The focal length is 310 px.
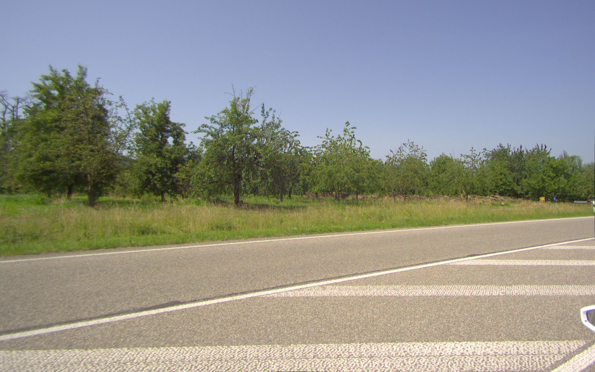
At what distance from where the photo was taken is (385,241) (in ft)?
28.5

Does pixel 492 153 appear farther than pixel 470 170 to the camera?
Yes

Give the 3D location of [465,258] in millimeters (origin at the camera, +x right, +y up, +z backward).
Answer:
(3626, -1471, -6657)

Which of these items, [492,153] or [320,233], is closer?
[320,233]

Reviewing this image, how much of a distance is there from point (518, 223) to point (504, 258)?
912cm

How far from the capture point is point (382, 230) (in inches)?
428

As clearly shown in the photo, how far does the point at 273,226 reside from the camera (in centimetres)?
1051

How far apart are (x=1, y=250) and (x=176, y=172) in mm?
16331

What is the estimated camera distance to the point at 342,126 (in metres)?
24.3

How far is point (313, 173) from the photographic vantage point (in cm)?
2387

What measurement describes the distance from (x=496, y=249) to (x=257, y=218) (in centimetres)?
792

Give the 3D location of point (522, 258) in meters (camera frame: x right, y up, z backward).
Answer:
(5.01, -1.52, -6.87)

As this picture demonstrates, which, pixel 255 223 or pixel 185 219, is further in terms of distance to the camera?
pixel 255 223

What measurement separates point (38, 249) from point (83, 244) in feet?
2.70

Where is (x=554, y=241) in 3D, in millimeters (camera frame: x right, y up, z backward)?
(7613, -1539, -9103)

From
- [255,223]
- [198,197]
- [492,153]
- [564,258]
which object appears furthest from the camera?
[492,153]

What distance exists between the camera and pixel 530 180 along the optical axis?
131 ft

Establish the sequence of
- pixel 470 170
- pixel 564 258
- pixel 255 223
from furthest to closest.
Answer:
pixel 470 170, pixel 255 223, pixel 564 258

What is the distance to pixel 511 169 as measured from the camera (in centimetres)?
4731

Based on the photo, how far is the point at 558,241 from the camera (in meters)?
9.30

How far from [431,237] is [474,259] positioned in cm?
294

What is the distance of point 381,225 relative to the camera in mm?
12082

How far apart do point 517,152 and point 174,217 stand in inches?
2111
